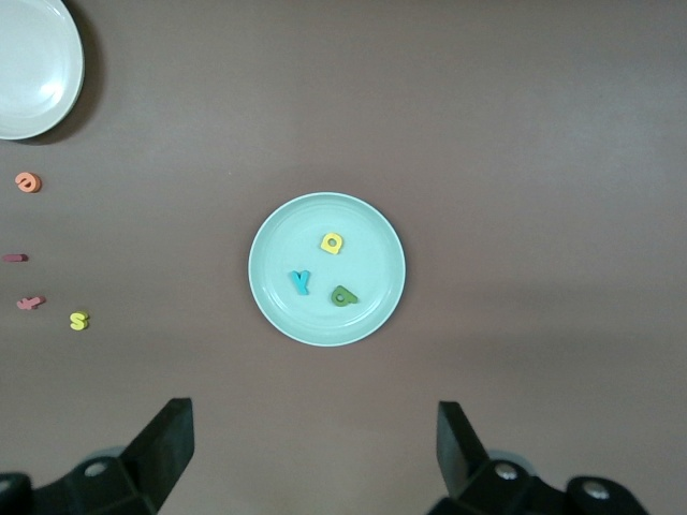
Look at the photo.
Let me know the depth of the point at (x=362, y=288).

550 millimetres

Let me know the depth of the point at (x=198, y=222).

548 millimetres

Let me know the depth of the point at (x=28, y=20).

507 millimetres

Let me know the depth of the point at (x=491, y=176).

526 millimetres

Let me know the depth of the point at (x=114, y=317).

574 millimetres

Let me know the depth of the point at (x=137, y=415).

598 millimetres

